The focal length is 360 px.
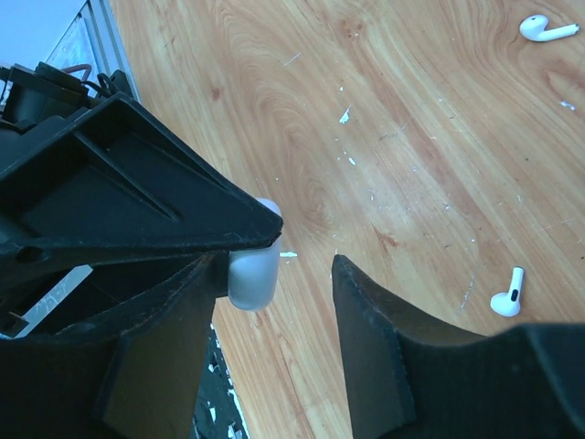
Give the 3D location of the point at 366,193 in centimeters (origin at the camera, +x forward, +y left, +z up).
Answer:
(29.9, -6.4, 2.0)

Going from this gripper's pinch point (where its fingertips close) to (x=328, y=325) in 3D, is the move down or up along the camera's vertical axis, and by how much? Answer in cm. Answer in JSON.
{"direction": "down", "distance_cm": 7.2}

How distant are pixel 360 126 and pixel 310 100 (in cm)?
6.2

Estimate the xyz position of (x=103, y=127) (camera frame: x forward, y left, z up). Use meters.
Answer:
(0.131, 0.069, 0.033)

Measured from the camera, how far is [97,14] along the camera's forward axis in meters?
0.593

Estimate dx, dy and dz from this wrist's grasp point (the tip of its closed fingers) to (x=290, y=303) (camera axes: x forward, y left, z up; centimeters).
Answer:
(17.6, -0.7, -5.9)

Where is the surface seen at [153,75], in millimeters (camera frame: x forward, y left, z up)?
(486, 188, 195)

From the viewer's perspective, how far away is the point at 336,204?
312 mm

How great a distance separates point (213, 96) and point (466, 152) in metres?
0.285

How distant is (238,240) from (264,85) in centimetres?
28.9

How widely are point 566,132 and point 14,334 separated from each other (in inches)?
13.04

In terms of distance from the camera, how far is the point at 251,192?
0.366 meters

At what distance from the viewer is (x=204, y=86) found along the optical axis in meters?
0.426

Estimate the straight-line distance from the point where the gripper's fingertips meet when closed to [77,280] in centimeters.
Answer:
10.0

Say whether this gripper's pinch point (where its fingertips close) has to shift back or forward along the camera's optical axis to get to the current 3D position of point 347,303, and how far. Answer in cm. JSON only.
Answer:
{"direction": "back", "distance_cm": 3.5}

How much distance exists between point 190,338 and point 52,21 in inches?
29.49

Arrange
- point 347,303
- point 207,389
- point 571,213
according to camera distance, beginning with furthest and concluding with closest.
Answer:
1. point 207,389
2. point 571,213
3. point 347,303

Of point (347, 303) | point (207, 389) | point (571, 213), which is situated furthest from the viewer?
point (207, 389)

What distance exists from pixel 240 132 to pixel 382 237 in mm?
194

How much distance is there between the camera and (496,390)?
40mm

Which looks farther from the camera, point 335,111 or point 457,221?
point 335,111

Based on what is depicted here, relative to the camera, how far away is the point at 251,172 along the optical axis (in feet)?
1.209

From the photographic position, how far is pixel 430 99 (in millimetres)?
279

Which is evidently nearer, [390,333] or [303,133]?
[390,333]

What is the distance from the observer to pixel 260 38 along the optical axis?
386 millimetres

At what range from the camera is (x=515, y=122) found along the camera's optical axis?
9.65 inches

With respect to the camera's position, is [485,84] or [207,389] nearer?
[485,84]
